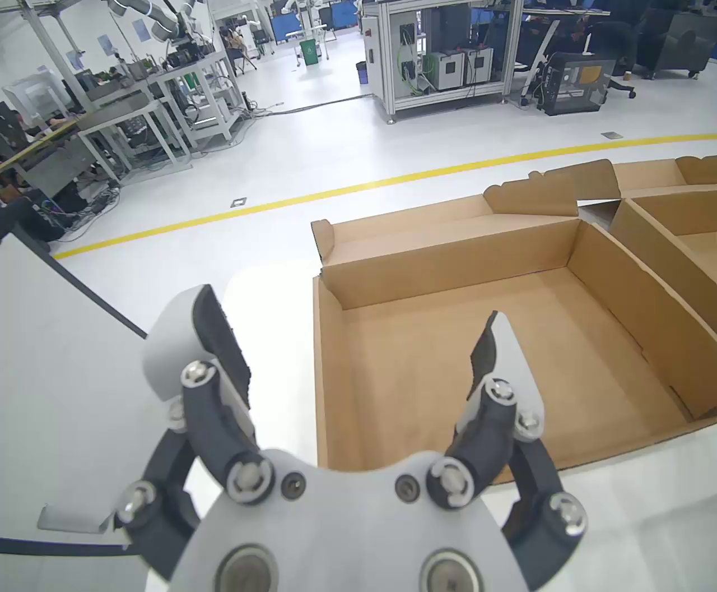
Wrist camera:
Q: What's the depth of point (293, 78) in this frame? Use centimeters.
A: about 457.7 centimeters
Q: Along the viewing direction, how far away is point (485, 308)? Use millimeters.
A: about 317 millimeters
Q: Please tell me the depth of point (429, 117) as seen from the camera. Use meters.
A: about 2.586 meters
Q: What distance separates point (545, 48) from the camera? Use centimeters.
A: about 206.3 centimeters
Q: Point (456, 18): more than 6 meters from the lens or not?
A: no
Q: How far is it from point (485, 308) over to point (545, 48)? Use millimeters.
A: about 3161 millimeters
